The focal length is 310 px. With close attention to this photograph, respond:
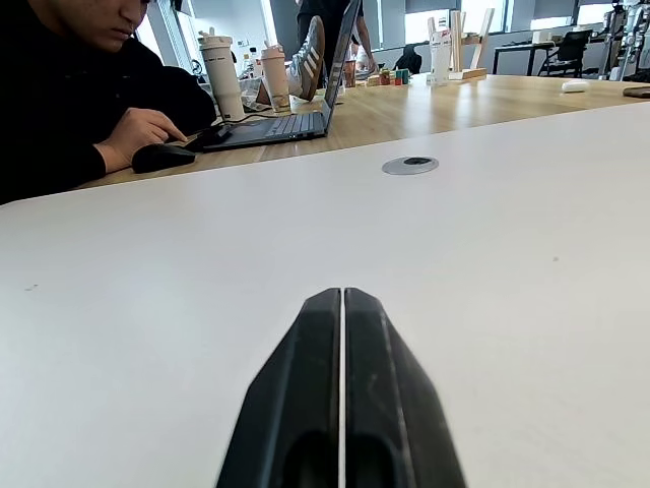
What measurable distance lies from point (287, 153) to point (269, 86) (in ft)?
2.01

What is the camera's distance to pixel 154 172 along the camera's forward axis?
497 mm

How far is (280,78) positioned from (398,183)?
85.7 cm

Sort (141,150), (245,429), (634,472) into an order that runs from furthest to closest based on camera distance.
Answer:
1. (141,150)
2. (634,472)
3. (245,429)

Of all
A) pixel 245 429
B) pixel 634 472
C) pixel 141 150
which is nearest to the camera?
pixel 245 429

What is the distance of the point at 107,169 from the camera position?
51.0 centimetres

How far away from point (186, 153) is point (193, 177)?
0.15 metres

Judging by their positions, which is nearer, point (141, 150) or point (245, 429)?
point (245, 429)

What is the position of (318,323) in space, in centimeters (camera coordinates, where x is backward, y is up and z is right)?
(-7.3, -1.4, -0.3)

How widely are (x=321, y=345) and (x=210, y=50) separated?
94.6 centimetres

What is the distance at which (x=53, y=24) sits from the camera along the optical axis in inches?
21.11

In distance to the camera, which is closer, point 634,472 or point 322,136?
point 634,472

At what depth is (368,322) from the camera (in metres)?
0.07

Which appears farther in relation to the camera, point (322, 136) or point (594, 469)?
point (322, 136)

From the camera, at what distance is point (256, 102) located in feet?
3.46

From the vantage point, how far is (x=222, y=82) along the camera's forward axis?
803mm

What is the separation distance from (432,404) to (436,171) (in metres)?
0.28

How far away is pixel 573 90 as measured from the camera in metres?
0.59

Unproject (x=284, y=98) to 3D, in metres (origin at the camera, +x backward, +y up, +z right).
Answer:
(-0.979, 0.532, -0.151)

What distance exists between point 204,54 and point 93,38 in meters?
0.27

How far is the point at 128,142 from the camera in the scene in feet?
1.77

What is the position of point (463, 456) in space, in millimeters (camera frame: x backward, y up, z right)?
(-95, -59, 41)

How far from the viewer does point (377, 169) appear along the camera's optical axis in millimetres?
327
